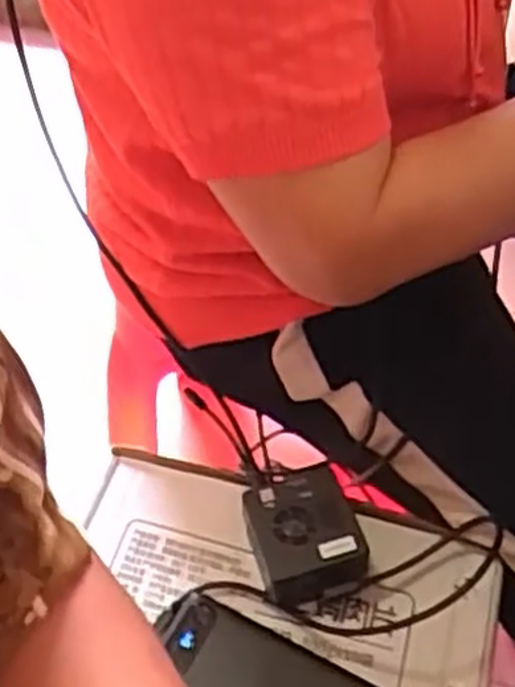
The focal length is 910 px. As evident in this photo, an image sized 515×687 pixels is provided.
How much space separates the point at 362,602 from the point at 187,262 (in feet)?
0.925

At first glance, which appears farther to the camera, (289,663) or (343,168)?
(289,663)

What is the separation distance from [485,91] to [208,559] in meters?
0.406

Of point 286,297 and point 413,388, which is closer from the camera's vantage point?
point 286,297

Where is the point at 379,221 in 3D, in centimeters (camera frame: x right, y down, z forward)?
(7.0, -7.1, 53.2)

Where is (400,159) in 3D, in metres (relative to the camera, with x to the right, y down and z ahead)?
(0.087, -0.112, 0.556)

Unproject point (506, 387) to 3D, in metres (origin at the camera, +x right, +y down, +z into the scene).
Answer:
(0.205, 0.035, 0.769)

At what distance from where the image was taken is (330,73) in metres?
0.505

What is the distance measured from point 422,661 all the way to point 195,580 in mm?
174

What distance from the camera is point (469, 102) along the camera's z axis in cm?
65.5

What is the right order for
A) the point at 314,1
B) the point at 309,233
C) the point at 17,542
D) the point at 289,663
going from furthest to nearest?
the point at 289,663, the point at 309,233, the point at 314,1, the point at 17,542

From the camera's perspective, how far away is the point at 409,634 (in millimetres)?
651

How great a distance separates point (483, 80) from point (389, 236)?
201 millimetres

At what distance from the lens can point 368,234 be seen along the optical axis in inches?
21.31

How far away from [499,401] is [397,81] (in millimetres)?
311

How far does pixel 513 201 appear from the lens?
560 millimetres

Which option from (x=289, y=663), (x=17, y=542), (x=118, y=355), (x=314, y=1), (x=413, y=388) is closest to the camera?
(x=17, y=542)

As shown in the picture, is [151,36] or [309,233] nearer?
[151,36]

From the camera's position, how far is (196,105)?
51.7 cm

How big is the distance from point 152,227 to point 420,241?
0.238 metres

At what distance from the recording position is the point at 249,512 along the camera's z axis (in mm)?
683

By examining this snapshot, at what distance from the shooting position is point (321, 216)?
543mm

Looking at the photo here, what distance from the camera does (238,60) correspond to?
500mm
